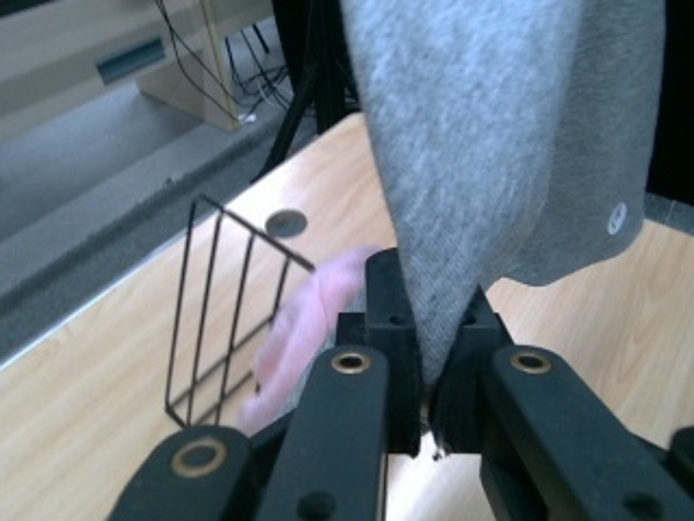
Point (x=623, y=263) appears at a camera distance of 48.8 cm.
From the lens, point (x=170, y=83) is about 177.8 cm away.
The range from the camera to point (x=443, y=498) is 34.8 cm.
